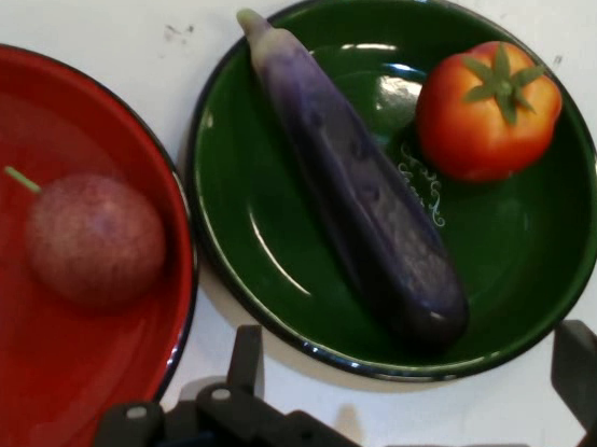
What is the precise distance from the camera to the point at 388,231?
323 millimetres

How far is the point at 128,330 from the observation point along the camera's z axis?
12.80 inches

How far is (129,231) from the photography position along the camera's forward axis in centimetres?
29.1

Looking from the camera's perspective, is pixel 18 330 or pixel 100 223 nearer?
pixel 100 223

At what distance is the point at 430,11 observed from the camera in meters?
0.385

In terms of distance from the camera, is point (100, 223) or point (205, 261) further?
point (205, 261)

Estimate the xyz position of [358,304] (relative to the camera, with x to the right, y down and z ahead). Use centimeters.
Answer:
(3.2, 4.3, 34.7)

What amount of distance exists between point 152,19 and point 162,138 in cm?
7.9

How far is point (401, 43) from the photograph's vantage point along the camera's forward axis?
39.6 centimetres

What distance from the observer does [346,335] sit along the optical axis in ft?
1.087

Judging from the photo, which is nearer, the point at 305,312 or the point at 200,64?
the point at 305,312

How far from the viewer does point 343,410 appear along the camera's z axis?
1.079 feet

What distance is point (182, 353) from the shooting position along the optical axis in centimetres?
29.6

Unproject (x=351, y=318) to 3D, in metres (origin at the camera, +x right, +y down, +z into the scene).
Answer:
(0.028, 0.050, 0.343)

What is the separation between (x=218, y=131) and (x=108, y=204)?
0.081 meters

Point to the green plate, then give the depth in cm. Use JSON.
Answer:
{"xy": [522, 252], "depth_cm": 36.9}

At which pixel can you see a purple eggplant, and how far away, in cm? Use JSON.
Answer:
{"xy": [365, 182], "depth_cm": 33.1}

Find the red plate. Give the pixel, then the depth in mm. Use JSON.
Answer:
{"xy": [4, 349], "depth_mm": 315}

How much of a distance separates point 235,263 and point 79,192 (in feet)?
0.264

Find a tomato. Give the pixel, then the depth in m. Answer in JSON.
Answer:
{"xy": [488, 111], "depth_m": 0.328}

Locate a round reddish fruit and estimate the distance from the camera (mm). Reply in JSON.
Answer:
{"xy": [94, 240], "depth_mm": 284}

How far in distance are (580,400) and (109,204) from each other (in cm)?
20.9
